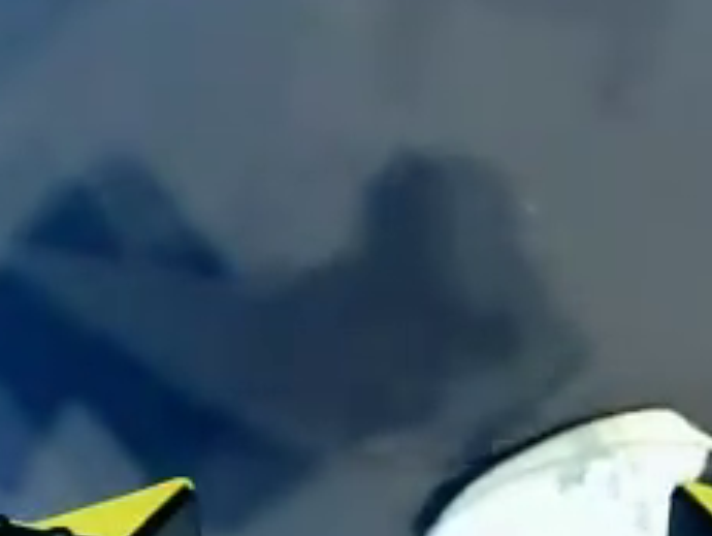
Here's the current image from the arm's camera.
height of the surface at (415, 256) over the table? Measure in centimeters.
0.0

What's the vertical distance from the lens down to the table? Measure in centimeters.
29.9

